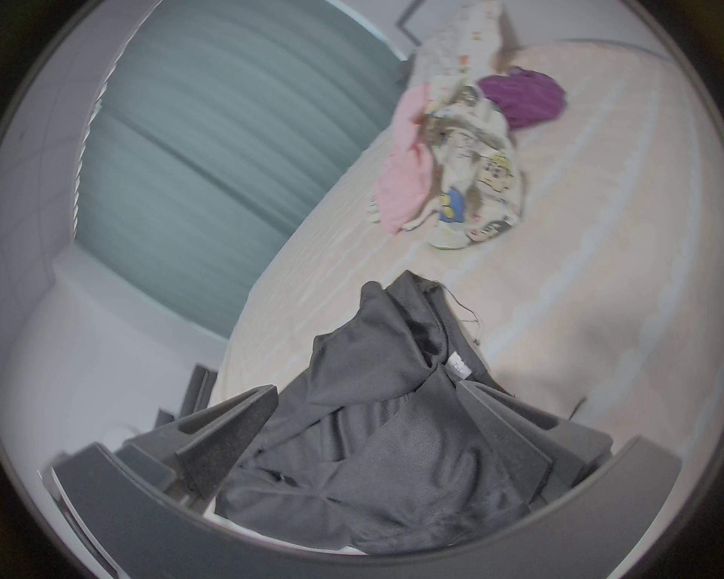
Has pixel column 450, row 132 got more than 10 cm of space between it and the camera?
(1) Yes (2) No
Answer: 1
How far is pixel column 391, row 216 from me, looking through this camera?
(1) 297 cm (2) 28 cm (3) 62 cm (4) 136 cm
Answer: 2
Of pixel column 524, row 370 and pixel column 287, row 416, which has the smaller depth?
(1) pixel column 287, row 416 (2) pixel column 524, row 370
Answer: 2
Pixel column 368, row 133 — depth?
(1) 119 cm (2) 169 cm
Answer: 1
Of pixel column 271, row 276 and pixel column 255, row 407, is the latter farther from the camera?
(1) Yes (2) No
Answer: 2
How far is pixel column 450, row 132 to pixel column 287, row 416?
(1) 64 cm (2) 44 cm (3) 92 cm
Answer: 2
